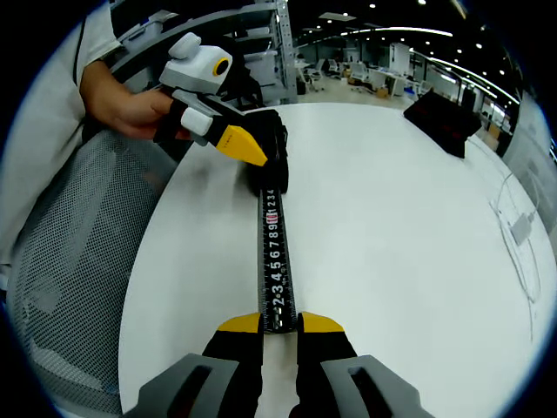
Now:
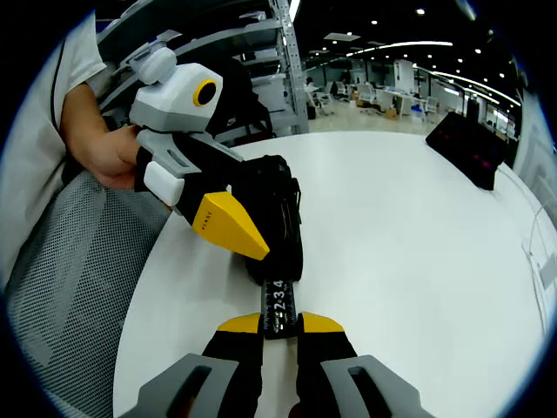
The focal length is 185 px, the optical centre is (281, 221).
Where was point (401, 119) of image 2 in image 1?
[392, 99]
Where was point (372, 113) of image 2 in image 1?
[363, 91]
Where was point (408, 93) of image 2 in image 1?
[402, 75]
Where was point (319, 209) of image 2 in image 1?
[305, 156]
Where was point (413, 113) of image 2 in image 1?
[406, 95]
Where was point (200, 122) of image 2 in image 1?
[214, 87]
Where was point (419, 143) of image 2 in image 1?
[398, 116]
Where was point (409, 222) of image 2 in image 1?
[378, 168]
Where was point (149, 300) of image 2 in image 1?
[162, 231]
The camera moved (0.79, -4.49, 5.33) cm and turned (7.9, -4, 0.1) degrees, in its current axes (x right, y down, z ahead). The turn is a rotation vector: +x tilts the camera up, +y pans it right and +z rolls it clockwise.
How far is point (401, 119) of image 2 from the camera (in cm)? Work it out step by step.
Same point in image 1: (392, 99)
Lens distortion: too large to triangulate
Depth: about 299.9 cm
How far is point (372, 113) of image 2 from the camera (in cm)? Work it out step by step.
Same point in image 1: (363, 91)
Lens distortion: too large to triangulate
Depth: about 335.0 cm
